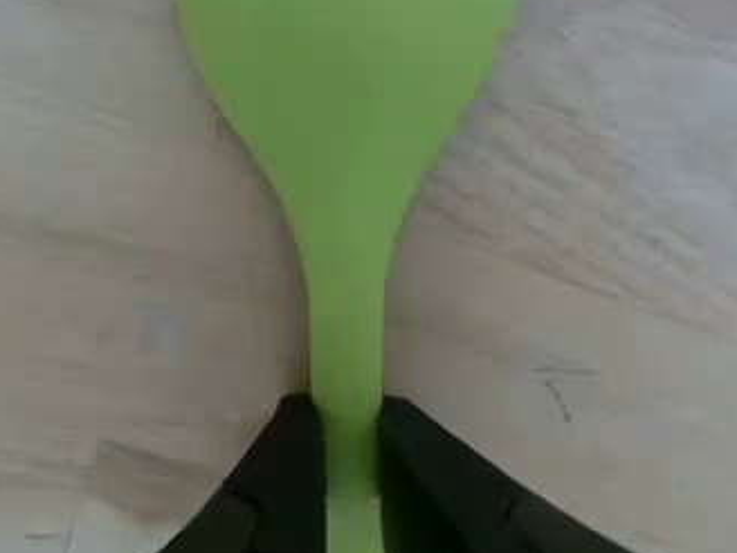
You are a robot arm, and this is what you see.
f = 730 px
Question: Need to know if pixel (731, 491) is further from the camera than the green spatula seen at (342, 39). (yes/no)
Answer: Yes.

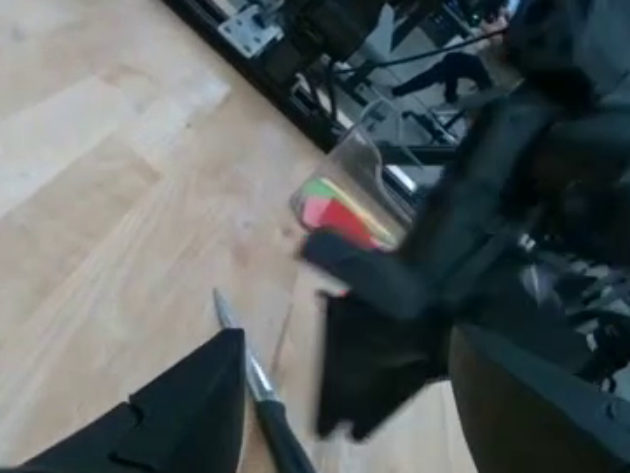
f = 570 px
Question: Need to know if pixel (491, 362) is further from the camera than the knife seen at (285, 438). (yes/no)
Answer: No.

